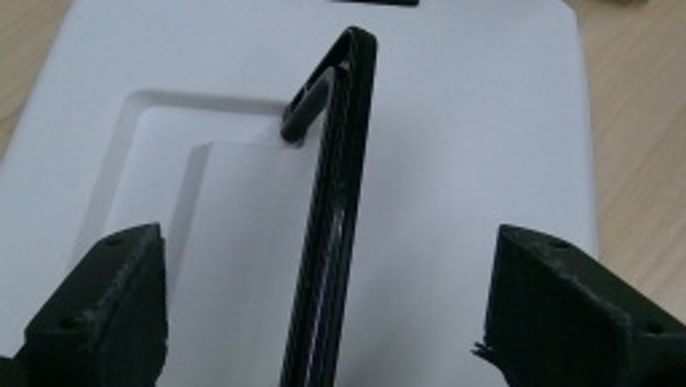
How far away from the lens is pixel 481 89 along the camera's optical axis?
18.6 centimetres

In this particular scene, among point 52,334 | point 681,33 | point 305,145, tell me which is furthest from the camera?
point 681,33

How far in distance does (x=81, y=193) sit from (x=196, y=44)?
0.203 feet

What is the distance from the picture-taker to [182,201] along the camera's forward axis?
6.59 inches

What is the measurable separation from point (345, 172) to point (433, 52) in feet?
0.285

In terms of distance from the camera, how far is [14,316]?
0.486ft

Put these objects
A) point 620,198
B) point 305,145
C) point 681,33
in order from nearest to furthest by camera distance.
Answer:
1. point 305,145
2. point 620,198
3. point 681,33

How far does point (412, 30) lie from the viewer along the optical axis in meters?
0.194

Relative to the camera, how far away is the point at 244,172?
0.171 m

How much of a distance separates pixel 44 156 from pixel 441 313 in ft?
0.415

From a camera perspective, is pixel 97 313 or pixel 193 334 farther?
pixel 193 334

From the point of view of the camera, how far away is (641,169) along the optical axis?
20.6 centimetres

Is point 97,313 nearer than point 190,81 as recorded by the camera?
Yes

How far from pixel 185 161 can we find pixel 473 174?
0.085 metres

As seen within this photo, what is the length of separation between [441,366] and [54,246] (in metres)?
0.112

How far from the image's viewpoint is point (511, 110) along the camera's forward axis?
183 millimetres

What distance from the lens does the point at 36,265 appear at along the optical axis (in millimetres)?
155

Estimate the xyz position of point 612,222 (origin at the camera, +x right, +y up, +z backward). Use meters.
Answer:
(0.086, -0.010, -0.197)

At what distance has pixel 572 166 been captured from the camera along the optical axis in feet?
0.575

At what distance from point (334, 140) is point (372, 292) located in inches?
1.97

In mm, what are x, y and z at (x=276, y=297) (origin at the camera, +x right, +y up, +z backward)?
(-18, -28, -153)

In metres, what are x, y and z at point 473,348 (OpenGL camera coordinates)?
(0.033, -0.040, -0.151)

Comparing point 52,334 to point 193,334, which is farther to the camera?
point 193,334
